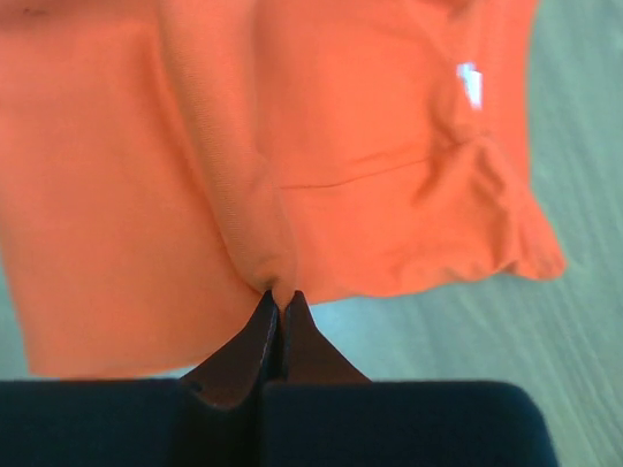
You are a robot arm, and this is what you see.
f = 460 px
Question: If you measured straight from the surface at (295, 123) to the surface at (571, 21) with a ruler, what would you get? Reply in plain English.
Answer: A straight line from the surface at (295, 123) to the surface at (571, 21) would be 17.3 centimetres long.

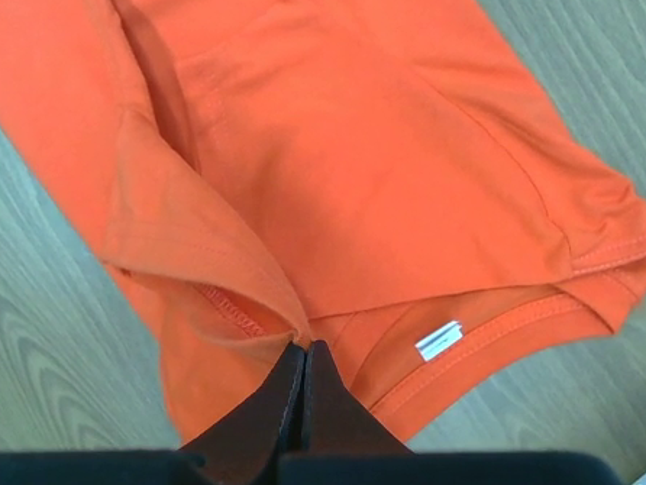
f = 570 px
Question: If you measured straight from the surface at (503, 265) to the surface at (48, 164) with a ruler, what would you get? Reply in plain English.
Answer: A straight line from the surface at (503, 265) to the surface at (48, 164) would be 25.3 centimetres long.

